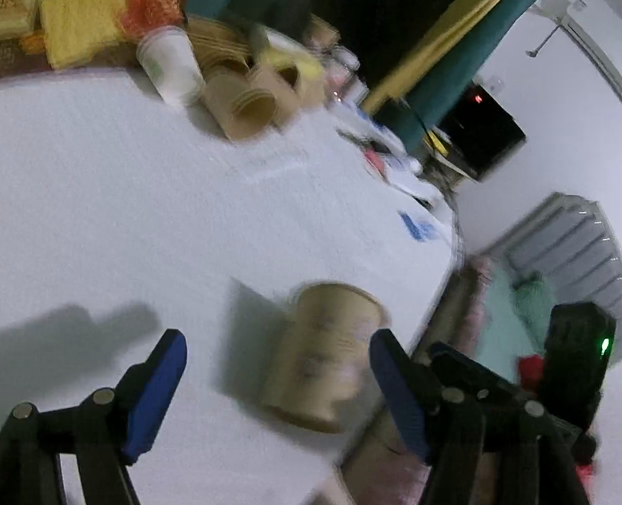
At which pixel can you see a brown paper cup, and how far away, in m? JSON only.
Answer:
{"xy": [325, 357], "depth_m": 0.180}

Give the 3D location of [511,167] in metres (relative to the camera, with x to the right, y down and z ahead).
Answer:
(1.361, -0.560, 1.674)

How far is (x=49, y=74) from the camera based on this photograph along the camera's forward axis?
0.215 metres

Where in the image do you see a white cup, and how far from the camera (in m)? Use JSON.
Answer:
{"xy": [170, 63], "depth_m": 0.283}

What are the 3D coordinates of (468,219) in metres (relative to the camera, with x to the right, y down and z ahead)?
(1.141, -0.230, 1.989)

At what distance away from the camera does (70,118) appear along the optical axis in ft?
0.698

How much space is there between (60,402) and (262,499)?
139 mm

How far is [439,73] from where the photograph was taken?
919mm

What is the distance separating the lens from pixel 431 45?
2.674ft

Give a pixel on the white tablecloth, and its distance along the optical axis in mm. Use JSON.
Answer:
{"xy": [80, 188], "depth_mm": 190}

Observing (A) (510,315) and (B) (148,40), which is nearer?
(B) (148,40)

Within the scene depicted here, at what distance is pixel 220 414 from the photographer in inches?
6.72

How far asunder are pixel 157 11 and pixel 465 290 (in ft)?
5.722

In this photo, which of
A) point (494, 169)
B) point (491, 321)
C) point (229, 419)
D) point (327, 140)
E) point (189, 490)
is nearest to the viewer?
point (189, 490)

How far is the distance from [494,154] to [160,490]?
6.552 feet

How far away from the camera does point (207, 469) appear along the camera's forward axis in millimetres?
143

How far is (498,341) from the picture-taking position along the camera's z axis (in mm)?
1213

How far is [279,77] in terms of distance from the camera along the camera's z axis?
1.243 feet

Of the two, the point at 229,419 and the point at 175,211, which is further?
the point at 175,211

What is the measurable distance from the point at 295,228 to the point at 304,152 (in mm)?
161
